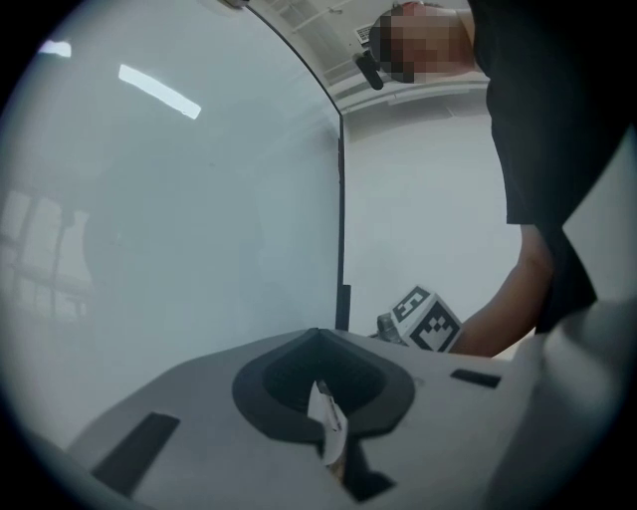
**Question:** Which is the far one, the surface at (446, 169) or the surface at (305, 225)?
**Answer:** The surface at (446, 169)

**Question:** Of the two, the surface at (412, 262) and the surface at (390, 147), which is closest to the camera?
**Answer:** The surface at (412, 262)

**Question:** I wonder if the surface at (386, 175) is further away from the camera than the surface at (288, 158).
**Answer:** Yes

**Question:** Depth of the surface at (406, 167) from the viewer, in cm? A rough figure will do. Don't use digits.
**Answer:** One hundred five centimetres

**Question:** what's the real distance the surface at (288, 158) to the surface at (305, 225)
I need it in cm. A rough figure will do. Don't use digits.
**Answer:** Eleven centimetres

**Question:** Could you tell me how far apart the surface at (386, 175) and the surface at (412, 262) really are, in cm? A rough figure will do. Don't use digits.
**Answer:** Seventy-seven centimetres

